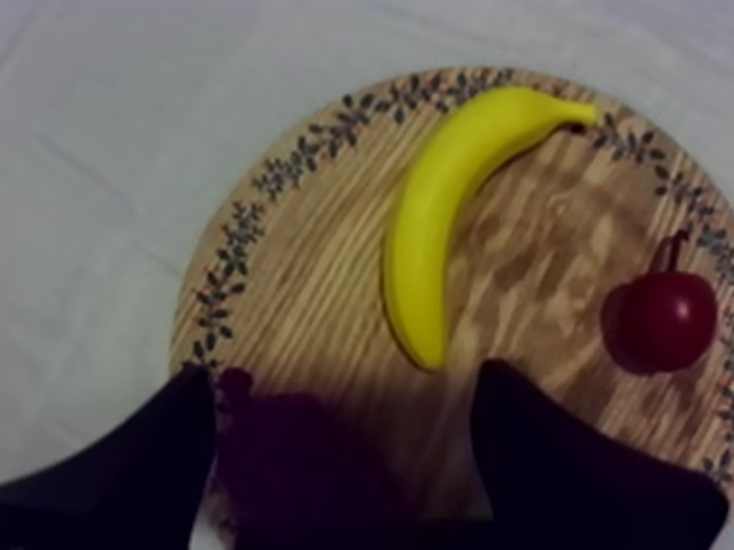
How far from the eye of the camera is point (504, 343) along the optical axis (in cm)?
29.3

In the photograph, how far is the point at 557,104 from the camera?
0.928ft

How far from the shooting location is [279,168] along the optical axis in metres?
0.32

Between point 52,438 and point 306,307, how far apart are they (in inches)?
7.68

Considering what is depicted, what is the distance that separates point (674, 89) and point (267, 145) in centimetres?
25.5

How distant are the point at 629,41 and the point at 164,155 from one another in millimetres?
308

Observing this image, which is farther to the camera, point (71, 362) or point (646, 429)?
point (71, 362)

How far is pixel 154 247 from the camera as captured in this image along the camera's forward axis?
334 mm

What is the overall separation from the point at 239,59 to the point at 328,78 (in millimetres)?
67

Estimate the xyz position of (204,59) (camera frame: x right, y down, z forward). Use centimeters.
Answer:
(-11.0, -14.9, 35.9)

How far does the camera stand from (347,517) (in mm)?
246

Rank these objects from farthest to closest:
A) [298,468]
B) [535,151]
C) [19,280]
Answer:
[19,280] → [535,151] → [298,468]

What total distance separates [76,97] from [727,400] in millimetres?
470

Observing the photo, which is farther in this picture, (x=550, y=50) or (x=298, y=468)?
(x=550, y=50)

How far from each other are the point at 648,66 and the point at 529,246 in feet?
0.47

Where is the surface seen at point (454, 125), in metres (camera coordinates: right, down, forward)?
(0.046, -0.077, 0.283)

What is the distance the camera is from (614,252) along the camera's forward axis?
283mm

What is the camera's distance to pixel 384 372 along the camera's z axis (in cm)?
29.9

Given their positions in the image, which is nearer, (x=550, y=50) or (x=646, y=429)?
(x=646, y=429)

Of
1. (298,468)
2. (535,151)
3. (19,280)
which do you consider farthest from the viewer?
(19,280)

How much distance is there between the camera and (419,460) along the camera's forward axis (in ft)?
0.93

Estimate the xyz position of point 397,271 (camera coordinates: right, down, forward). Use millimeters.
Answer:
(15, -2, 279)

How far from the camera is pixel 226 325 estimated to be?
0.31 meters
